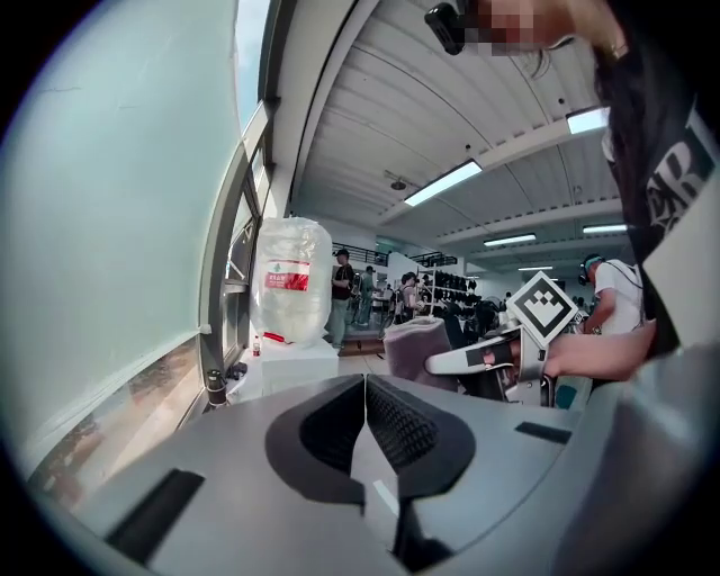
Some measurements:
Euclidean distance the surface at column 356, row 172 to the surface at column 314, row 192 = 3.2 feet
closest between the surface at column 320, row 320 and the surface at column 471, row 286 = the surface at column 320, row 320
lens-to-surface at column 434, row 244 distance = 14.3 feet
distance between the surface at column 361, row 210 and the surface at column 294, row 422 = 12.4 feet
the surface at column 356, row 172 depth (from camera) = 7.4 feet
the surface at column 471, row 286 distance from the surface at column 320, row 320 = 16.5 feet
